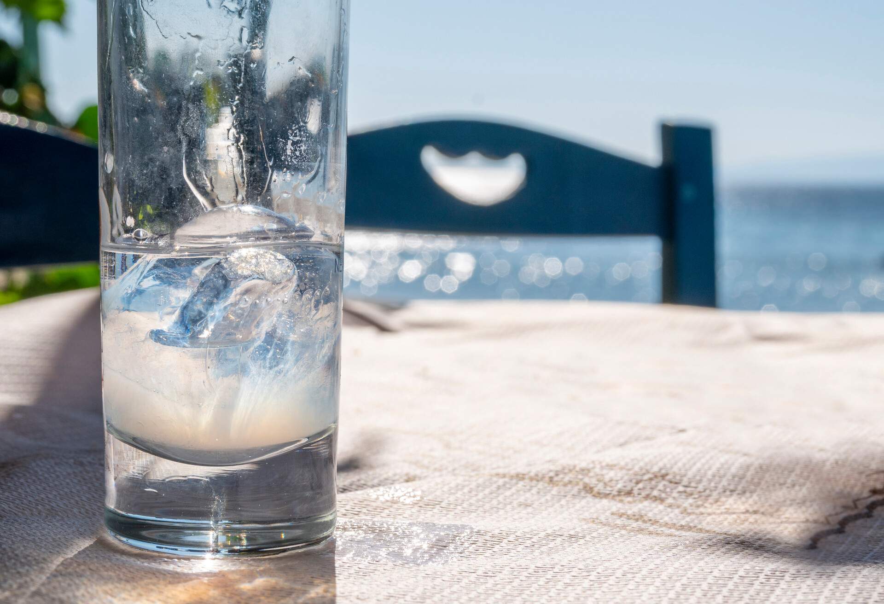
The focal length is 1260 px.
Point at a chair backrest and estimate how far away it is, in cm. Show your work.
Position in the image: (545, 192)
Endpoints: (349, 165), (712, 213)
Apparent size = √((712 - 349)² + (213 - 165)²) = 366 px
Physical size ≈ 22.3 cm
Depth = focal length × physical size / apparent size = 1260 × 22.3 / 366 = 76.8 cm
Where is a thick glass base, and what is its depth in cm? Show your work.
Position in the image: (221, 501)
Endpoints: (106, 502), (334, 499)
Apparent size = √((334 - 106)² + (502 - 499)²) = 228 px
Physical size ≈ 5.2 cm
Depth = focal length × physical size / apparent size = 1260 × 5.2 / 228 = 28.7 cm
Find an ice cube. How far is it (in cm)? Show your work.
Position in the image: (232, 301)
Endpoints: (166, 345), (290, 262)
Apparent size = √((290 - 166)² + (345 - 262)²) = 149 px
Physical size ≈ 3.4 cm
Depth = focal length × physical size / apparent size = 1260 × 3.4 / 149 = 28.8 cm
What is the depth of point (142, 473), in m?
0.29
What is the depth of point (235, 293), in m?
0.28
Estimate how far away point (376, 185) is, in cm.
71.7
